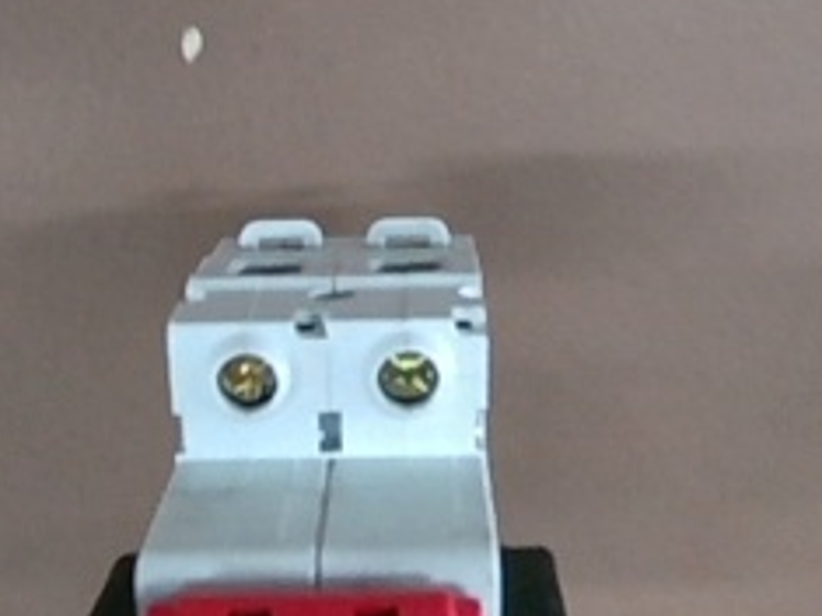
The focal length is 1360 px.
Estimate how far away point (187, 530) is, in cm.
13.7
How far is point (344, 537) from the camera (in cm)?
13.6
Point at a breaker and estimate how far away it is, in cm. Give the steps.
Pixel: (316, 586)
Edges: (138, 582), (498, 582)
Size in pixels = 498 - 138 = 360 px
True size ~ 3.5 cm
Distance = focal length * true size / size in pixels = 1360 * 3.5 / 360 = 13.2 cm
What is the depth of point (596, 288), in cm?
23.0
